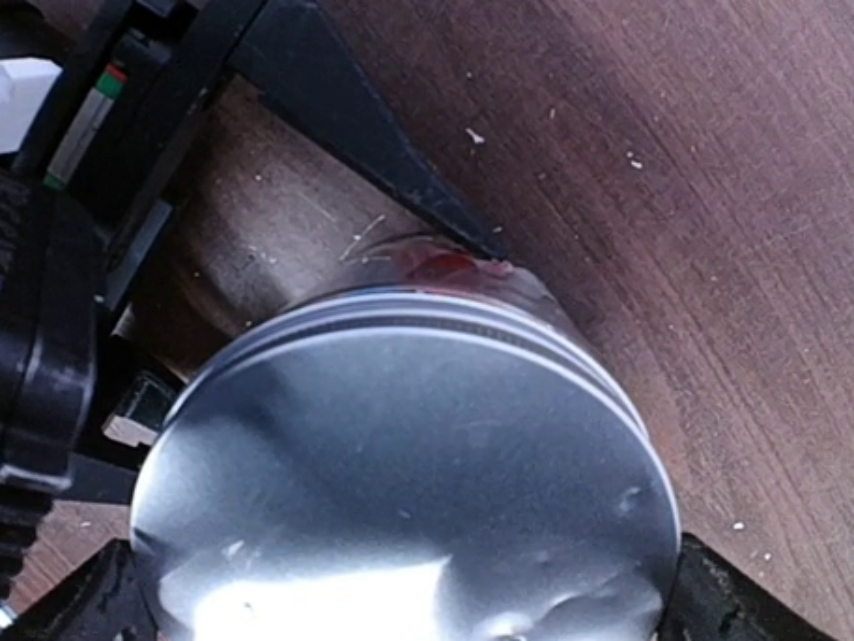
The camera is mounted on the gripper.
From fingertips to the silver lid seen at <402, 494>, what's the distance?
about 0.7 in
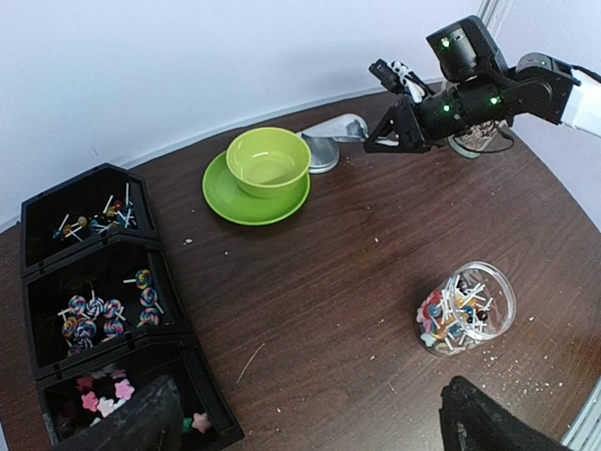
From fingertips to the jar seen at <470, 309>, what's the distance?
about 11.8 in
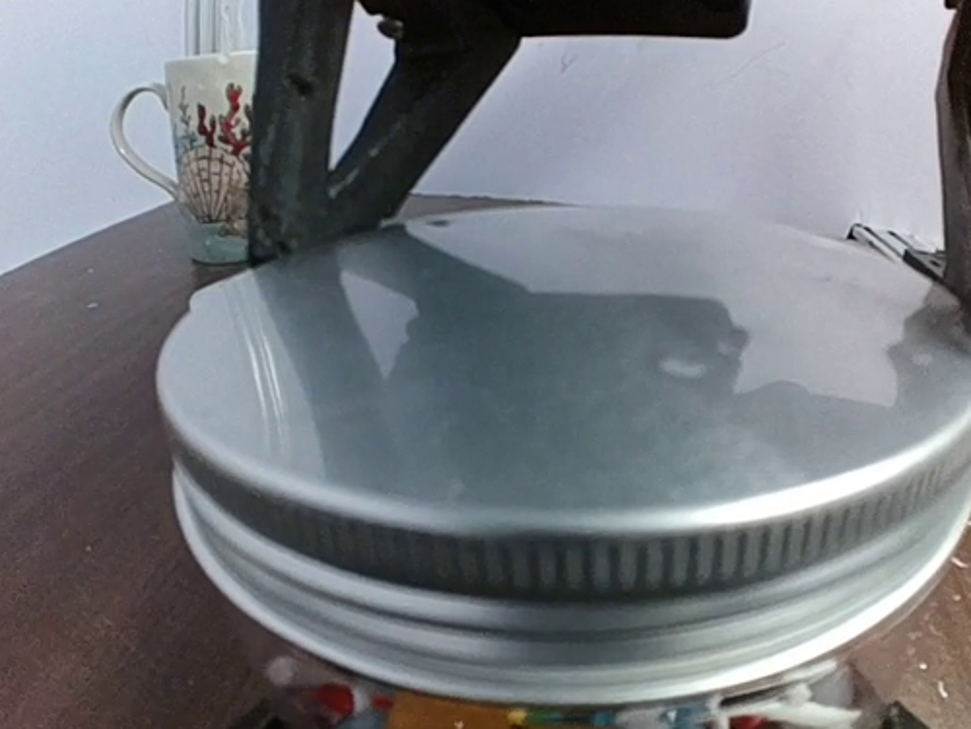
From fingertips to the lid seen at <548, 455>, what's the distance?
about 3.0 in
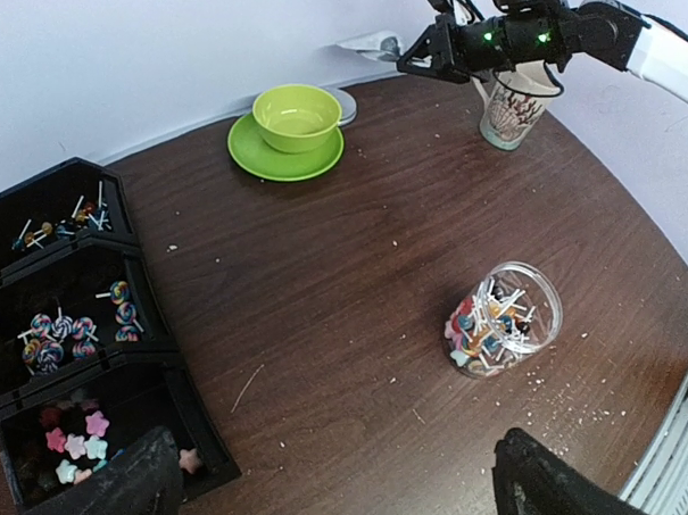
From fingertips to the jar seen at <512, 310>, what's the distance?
about 12.1 in
